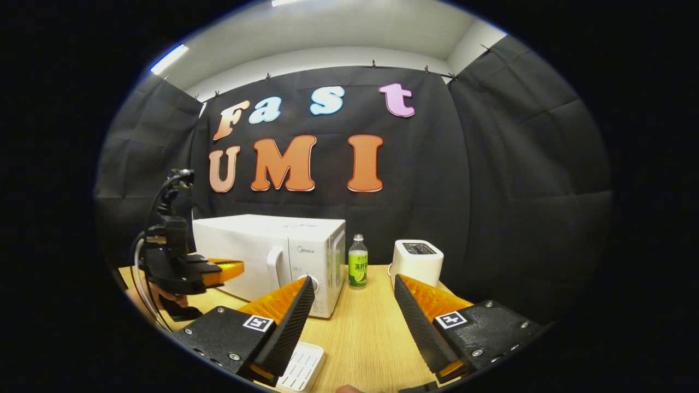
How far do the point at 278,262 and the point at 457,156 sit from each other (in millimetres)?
908

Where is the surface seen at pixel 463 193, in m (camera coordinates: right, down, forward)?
(0.561, -0.041, 0.736)

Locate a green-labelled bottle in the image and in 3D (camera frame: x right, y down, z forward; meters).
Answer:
[357,265], at (0.023, 0.232, 0.519)

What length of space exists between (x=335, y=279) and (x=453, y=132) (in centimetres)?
94.2

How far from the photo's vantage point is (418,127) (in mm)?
764

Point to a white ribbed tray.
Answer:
(301,364)

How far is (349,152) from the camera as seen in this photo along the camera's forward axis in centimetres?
78.5

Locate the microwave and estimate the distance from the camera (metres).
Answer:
(256, 254), 0.333 metres

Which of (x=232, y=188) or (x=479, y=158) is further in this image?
(x=232, y=188)

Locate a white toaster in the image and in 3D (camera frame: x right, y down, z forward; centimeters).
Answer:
[418,262], at (17.4, 18.1, 40.2)

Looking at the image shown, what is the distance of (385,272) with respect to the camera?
0.643 meters

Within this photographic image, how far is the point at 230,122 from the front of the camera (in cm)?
82.8

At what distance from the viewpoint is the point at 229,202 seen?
822 mm

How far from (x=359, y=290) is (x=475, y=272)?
1.914 ft

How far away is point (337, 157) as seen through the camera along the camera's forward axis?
78.8cm

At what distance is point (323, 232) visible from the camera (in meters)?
0.380

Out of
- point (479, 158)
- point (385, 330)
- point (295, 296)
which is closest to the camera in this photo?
point (295, 296)

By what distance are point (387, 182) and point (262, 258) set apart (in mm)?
622

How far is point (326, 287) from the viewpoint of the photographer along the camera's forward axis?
12.89 inches

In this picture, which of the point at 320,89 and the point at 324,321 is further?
the point at 320,89

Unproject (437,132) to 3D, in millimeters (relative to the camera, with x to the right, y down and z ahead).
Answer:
(450, -399, 756)
